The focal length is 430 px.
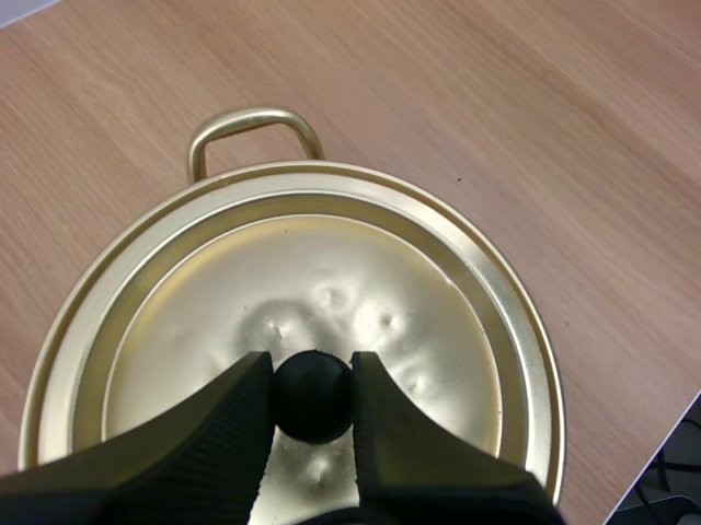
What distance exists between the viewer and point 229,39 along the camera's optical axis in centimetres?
28.6

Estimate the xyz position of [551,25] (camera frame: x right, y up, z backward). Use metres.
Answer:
(0.144, 0.177, -0.315)

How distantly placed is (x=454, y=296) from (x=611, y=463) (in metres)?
0.140

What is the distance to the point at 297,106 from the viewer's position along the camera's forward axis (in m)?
0.273

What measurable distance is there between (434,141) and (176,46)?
7.17 inches

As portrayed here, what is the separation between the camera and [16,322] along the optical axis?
215 mm

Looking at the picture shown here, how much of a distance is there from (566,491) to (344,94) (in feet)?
0.855

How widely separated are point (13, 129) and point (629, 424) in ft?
1.270

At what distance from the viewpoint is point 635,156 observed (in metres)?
0.282

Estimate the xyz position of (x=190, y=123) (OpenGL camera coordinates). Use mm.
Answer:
(-104, 86, -262)

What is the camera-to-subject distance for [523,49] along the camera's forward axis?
0.999ft

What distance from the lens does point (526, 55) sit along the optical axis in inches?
11.93

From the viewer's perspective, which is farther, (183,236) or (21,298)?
(21,298)

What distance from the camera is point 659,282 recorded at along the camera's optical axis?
25.3 centimetres

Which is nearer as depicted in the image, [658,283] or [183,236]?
[183,236]

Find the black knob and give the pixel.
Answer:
[314, 399]

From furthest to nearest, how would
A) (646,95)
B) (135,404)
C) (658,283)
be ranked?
(646,95) > (658,283) > (135,404)

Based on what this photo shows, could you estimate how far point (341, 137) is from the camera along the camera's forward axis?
268 millimetres
